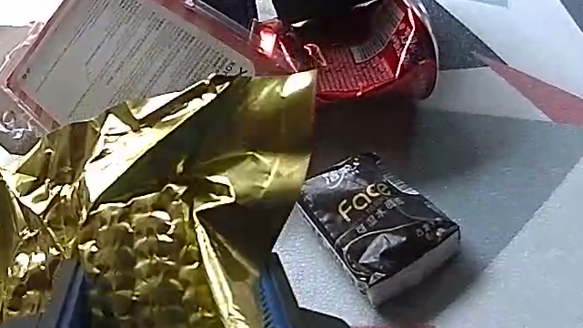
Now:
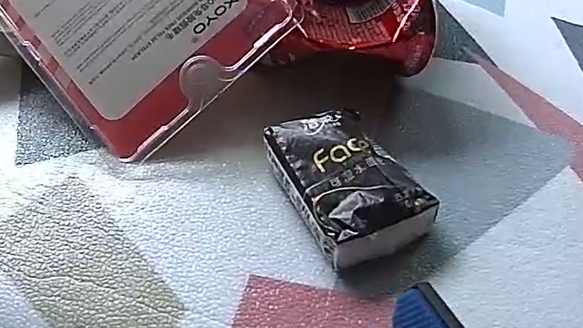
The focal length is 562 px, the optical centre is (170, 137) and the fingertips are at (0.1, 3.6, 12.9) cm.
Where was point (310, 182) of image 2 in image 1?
[338, 232]
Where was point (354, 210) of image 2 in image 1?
[380, 253]
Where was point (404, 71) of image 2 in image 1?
[416, 97]
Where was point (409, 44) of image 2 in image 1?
[412, 75]
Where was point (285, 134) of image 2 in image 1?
[310, 191]
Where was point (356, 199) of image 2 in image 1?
[380, 242]
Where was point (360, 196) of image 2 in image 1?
[384, 239]
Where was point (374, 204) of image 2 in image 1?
[398, 244]
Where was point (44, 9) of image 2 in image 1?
[74, 110]
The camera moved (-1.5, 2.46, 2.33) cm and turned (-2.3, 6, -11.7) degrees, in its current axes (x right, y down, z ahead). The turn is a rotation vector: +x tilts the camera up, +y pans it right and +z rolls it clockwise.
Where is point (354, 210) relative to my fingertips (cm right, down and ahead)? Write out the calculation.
In image 1: (380, 253)
Lens distortion: too large to triangulate
Depth ≈ 19.1 cm
Right of the camera ≈ 6.5 cm
Down from the camera ≈ 2.6 cm
From the fingertips = (right, down, depth) - fingertips = (6.5, 2.6, 19.1) - (0.1, 3.6, 12.9) = (6.4, -1.0, 6.2) cm
Would the fingertips close on that exact spot? no
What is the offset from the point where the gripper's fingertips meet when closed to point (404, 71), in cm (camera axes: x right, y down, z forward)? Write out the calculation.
In image 1: (416, 97)
Lens distortion: noticeable, but triangulation still works here
Without the rotation = (416, 97) rotated by (2.3, -6, 11.7) degrees = (355, 119)
Parallax in x = 355 - 404 = -49 px
Pixels from centre = 355 - 170 = 185 px
Depth = (focal length × move right - pixels from centre × move ahead) / parallax = (562 × (-1.5) - 185 × 2.33) / (-49) = (-843 - 431.05) / (-49) = -1274.05 / (-49) = 26.0 cm
Right of the camera ≈ 11.5 cm
Down from the camera ≈ -3.3 cm
From the fingertips = (right, down, depth) - fingertips = (11.5, -3.3, 26.0) - (0.1, 3.6, 12.9) = (11.4, -6.9, 13.1) cm
Would the fingertips close on that exact spot? no
